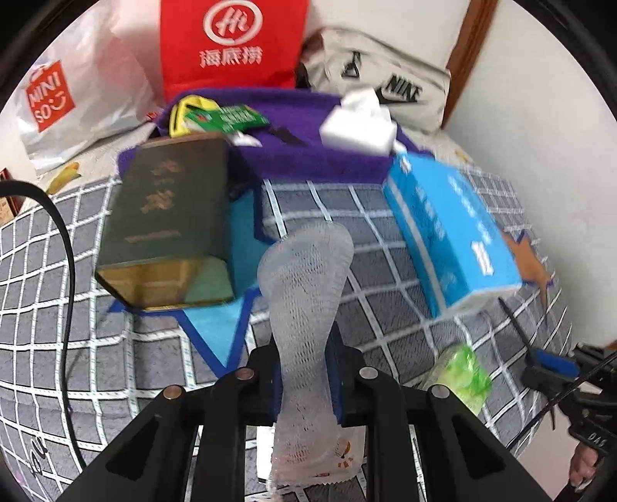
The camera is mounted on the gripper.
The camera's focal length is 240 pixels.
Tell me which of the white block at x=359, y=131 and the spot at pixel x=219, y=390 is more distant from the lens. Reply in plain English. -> That would be the white block at x=359, y=131.
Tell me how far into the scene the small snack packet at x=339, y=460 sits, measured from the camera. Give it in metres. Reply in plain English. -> About 0.104 m from the camera.
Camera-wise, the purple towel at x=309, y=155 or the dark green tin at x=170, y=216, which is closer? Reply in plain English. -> It's the dark green tin.
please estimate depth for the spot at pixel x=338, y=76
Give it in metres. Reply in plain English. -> Somewhere near 0.310 m.
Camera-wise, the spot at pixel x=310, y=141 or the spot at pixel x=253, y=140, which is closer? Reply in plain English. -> The spot at pixel x=253, y=140 is in front.
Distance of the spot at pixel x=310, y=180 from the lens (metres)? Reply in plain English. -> Estimated at 0.226 m.
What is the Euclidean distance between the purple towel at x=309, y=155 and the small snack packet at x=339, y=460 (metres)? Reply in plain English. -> Roughly 0.237 m.
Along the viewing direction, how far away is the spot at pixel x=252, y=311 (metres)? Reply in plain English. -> Looks like 0.152 m.
